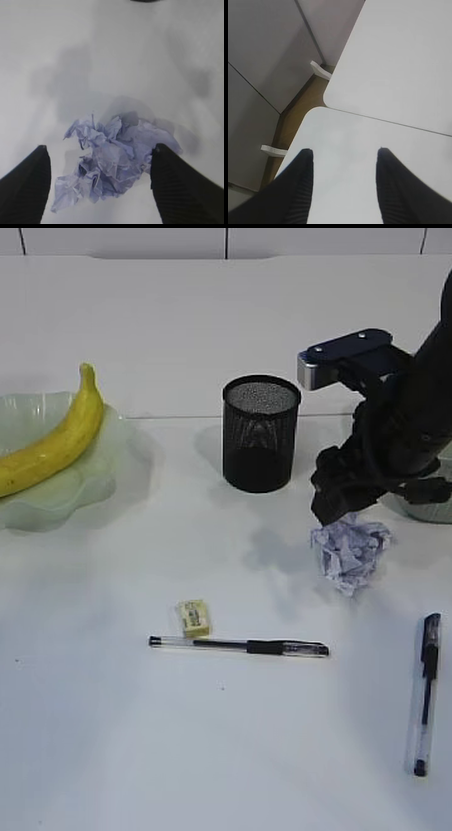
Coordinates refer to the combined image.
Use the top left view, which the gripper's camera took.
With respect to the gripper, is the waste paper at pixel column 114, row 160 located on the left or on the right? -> My answer: right.
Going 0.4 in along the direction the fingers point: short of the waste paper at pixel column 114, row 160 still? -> yep
